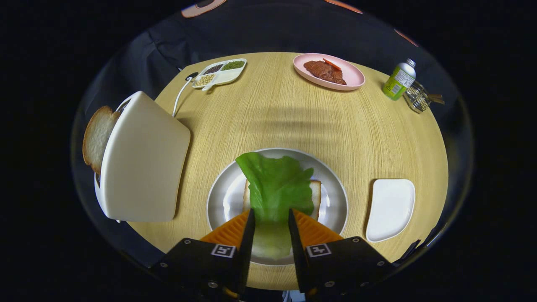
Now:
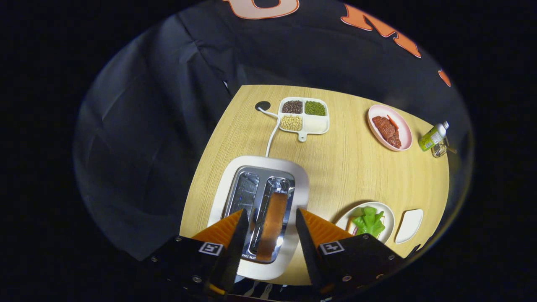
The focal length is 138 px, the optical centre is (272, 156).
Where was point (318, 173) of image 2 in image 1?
[215, 119]
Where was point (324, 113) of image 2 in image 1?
[240, 66]
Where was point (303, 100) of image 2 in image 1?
[226, 62]
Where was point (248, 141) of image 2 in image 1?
[169, 104]
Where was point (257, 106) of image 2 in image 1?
[187, 77]
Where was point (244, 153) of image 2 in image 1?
hidden
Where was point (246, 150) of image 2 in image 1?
hidden
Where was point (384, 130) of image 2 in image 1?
[316, 70]
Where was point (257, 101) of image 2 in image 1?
[189, 74]
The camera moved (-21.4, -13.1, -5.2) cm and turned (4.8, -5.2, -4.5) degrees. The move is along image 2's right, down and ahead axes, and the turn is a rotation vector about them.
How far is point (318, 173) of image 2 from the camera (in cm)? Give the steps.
Match in image 1: (215, 119)
Lens distortion: too large to triangulate
Depth ≈ 34.3 cm
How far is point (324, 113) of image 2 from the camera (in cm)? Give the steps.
Match in image 1: (240, 66)
Lens distortion: too large to triangulate
Depth ≈ 41.4 cm
